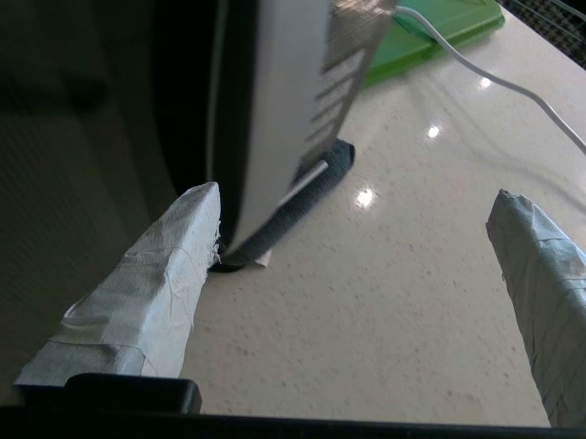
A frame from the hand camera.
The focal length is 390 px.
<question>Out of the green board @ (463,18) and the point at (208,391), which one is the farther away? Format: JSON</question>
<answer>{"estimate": "green board @ (463,18)"}</answer>
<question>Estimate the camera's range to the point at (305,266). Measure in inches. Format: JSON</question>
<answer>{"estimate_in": 12.8}</answer>
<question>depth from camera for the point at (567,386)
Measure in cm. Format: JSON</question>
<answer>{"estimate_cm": 7.7}</answer>
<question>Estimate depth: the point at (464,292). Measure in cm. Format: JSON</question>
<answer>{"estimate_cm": 34.3}</answer>
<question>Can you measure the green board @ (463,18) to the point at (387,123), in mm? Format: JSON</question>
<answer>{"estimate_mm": 216}</answer>
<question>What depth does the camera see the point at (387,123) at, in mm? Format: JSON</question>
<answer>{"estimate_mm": 424}</answer>
